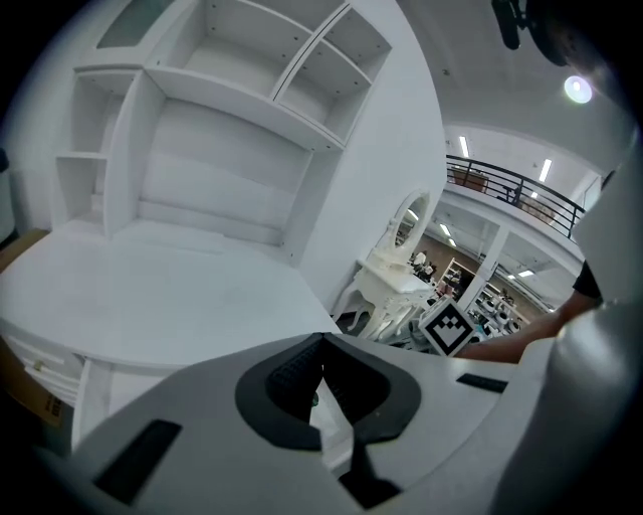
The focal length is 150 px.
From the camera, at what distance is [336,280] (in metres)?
1.253

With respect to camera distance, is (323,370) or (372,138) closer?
(323,370)

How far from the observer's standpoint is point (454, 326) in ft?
0.507

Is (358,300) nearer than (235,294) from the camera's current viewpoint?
No

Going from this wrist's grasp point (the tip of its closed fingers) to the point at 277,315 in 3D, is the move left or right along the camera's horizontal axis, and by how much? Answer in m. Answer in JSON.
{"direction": "left", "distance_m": 0.117}

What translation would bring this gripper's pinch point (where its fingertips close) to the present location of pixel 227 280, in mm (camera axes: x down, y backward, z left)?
(7, -285, 274)

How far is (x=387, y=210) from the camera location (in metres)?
1.156

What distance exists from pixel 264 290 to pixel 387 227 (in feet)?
3.888

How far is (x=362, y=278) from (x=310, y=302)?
2.749 feet

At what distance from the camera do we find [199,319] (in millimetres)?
251

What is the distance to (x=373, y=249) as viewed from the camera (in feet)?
4.282

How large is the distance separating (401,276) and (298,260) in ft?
3.738

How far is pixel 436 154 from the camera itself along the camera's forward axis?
3.740 feet

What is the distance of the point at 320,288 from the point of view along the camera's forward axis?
120.0cm

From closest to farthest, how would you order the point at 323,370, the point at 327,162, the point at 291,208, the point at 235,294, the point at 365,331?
1. the point at 323,370
2. the point at 235,294
3. the point at 327,162
4. the point at 291,208
5. the point at 365,331

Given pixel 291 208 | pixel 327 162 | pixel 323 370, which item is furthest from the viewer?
pixel 291 208

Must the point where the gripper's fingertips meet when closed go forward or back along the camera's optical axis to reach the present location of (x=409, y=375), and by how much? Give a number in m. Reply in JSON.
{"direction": "back", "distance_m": 0.063}

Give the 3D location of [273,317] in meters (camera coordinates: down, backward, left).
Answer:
(0.146, -0.358, 0.116)

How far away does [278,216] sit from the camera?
2.433 ft

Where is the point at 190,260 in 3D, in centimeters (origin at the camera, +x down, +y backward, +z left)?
(0.3, -38.2, 39.7)

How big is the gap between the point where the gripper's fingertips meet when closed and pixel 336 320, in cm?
147.1

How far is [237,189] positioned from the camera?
0.581 m

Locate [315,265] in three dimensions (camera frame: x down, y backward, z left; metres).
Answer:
(0.042, -1.043, 0.030)

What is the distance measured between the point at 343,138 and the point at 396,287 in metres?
0.950

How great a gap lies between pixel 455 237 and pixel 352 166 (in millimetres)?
5664

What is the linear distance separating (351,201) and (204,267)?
85.5 cm

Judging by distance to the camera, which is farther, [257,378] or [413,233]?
[413,233]
